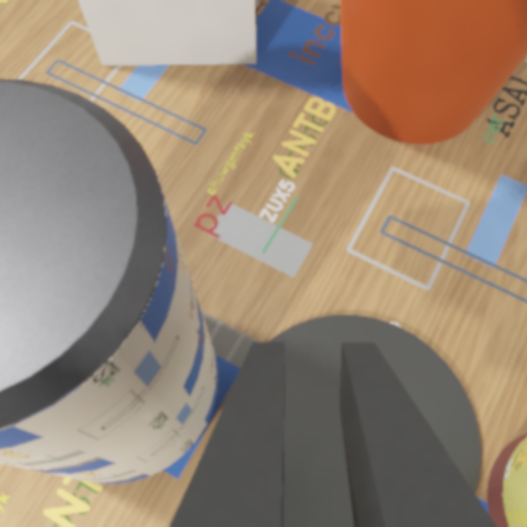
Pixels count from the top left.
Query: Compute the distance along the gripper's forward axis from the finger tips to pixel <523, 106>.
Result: About 16 cm.
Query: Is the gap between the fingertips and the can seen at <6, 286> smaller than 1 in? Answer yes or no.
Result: No
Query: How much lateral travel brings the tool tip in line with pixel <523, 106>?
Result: 10 cm to the right or so.
